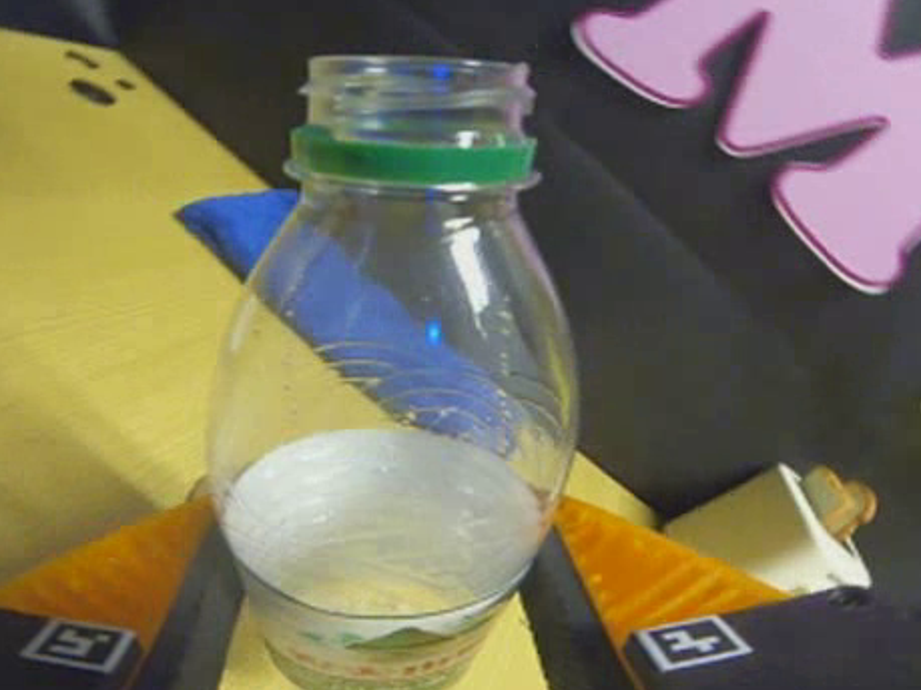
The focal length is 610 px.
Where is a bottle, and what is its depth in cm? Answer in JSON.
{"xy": [390, 416], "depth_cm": 8.9}
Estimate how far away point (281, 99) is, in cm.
56.5
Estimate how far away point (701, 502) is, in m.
0.553
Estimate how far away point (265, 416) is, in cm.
9.4
